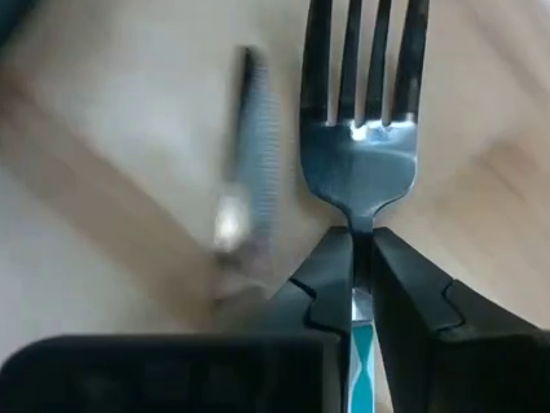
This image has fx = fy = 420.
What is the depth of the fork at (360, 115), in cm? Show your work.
Actual span ≈ 2.9 cm
Edges: (300, 111), (417, 119)
Span in pixels = √((417 − 300)² + (119 − 111)²) = 117 px
Depth = focal length × actual span ÷ span in pixels = 420 × 2.9 ÷ 117 = 10.4 cm
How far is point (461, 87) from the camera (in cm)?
10.4
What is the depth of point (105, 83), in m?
0.096
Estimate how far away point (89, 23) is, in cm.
9.3
